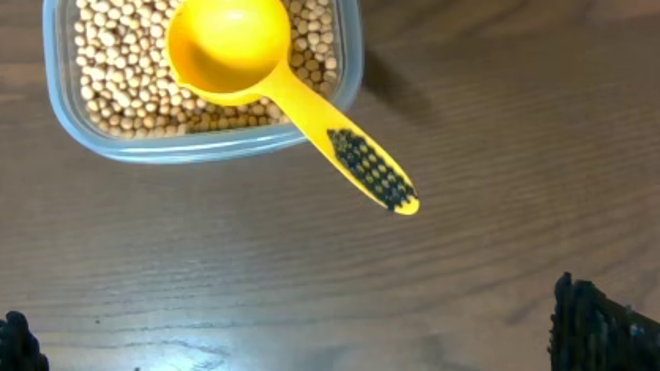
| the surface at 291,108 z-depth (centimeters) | 24 |
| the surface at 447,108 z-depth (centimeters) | 33 |
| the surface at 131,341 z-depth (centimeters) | 32 |
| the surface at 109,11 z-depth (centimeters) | 26 |
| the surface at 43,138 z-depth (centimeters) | 31 |
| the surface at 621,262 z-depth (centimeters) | 33 |
